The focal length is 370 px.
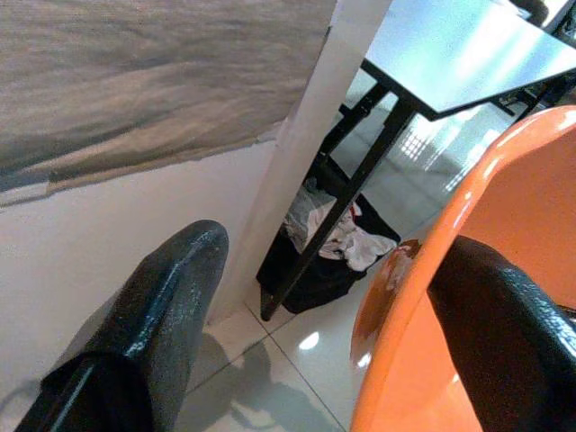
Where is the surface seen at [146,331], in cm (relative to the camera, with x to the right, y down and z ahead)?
(-2.5, 1.9, 6.2)

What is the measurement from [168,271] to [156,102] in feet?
0.882

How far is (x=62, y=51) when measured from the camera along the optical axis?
22.5 centimetres

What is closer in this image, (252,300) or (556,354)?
(556,354)

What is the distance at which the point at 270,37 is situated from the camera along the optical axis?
0.337 meters

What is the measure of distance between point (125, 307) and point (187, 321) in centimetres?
1.3

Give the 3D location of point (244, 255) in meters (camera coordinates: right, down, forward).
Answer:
(-0.099, 0.075, 0.750)

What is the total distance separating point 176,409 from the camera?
0.242ft

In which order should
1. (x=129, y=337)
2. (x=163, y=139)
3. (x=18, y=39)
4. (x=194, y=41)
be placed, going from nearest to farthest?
(x=129, y=337) → (x=18, y=39) → (x=194, y=41) → (x=163, y=139)

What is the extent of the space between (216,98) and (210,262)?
293 mm

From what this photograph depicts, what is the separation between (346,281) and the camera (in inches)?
39.88

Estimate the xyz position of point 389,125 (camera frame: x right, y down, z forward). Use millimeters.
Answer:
(150, -144, 575)

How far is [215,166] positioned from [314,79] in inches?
6.26

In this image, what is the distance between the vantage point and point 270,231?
749 mm

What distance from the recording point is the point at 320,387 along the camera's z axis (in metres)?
0.925

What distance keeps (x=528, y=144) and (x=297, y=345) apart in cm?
95.4

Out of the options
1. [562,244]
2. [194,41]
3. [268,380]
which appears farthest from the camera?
[268,380]

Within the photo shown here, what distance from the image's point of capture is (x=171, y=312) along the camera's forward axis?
0.067 metres

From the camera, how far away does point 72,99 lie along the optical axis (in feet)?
0.816

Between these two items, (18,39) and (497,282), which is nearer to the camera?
(497,282)

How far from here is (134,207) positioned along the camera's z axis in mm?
406

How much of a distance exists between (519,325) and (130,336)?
0.223ft
